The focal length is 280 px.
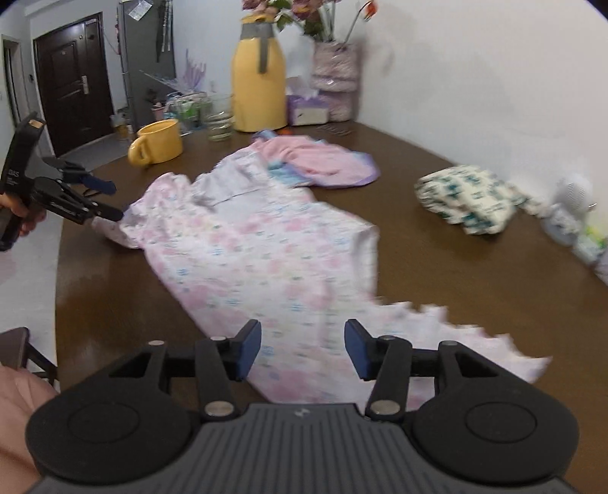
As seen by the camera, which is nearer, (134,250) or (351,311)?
(351,311)

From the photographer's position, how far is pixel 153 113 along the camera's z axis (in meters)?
2.239

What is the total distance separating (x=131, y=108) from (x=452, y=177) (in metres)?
3.115

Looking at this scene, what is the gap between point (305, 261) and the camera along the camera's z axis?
0.315 meters

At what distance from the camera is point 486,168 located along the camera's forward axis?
1.716 feet

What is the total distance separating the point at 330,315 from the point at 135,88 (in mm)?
3099

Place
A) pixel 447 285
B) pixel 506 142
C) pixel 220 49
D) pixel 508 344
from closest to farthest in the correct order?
pixel 508 344
pixel 447 285
pixel 506 142
pixel 220 49

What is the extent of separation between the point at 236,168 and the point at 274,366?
33.4 centimetres

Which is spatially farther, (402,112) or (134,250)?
(402,112)

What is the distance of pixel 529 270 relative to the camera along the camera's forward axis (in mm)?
313

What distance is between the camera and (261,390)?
7.98 inches

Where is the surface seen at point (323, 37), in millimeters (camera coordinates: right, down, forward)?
(53, -594, 596)

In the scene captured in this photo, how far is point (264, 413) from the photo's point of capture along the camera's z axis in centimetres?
5.4

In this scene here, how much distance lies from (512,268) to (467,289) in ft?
0.345

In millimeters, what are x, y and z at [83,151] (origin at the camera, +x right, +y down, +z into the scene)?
(-3180, -1537, 2976)

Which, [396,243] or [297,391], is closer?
[297,391]

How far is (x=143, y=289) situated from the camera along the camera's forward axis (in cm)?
28.7

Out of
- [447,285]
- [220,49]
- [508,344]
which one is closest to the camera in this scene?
[508,344]

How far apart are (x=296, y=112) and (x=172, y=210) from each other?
1.516 ft

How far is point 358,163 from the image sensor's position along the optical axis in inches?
19.84

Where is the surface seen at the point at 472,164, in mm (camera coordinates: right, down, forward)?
(393, -217, 551)

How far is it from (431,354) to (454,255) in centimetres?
29.7

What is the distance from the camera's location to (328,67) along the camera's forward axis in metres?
0.640
